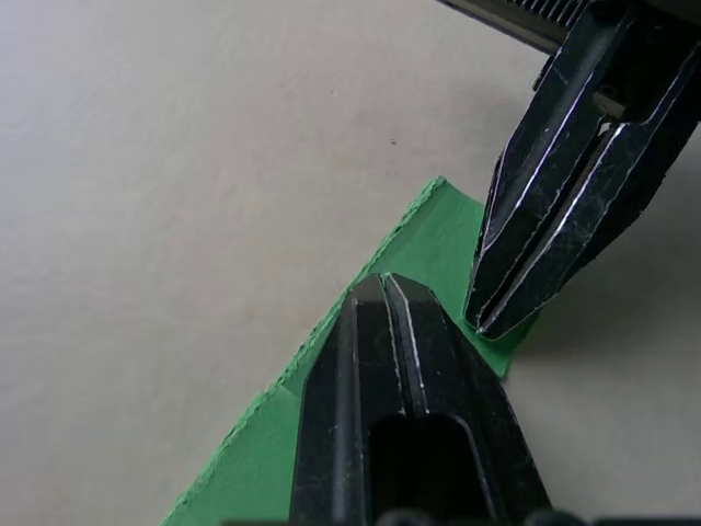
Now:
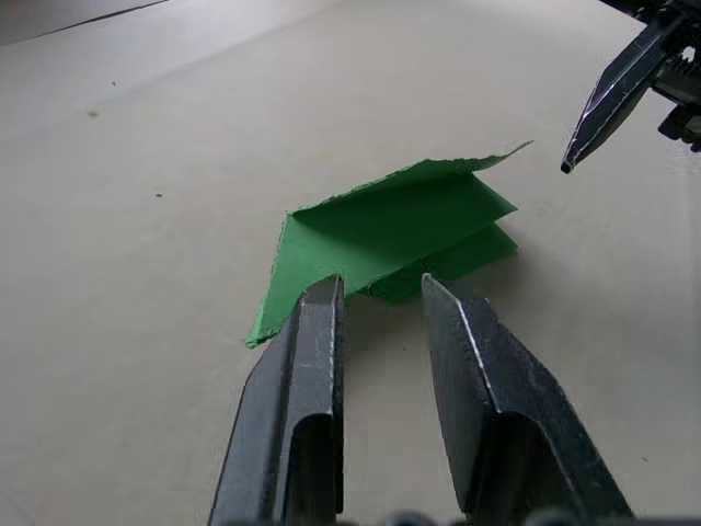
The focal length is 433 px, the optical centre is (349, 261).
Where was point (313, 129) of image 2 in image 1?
[130, 155]
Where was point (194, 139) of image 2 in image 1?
out of view
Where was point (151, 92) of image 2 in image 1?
out of view
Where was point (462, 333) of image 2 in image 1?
on the gripper
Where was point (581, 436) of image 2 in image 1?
on the gripper
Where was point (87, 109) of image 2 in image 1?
out of view
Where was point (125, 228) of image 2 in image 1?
out of view
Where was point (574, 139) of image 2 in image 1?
moved
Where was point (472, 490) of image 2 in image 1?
on the gripper
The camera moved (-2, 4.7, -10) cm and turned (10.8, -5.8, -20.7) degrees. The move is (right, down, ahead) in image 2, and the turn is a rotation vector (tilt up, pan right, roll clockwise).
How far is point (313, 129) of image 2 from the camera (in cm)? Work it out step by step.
In image 1: (130, 155)
Lens distortion: small
Without the rotation = (130, 155) rotated by (-10.8, 5.8, 20.7) degrees = (222, 183)
Shift in x = 222 - 313 = -91 px
Pixels from centre = 222 - 349 = -127 px
Depth = (focal length * move right - pixels from centre * move ahead) / shift = (433 * (-2) - (-127) * (-10)) / (-91) = (-866 - 1270) / (-91) = -2136 / (-91) = 23.5 cm
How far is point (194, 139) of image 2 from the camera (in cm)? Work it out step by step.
In image 1: out of view, so can't triangulate
Estimated depth ~ 20.8 cm
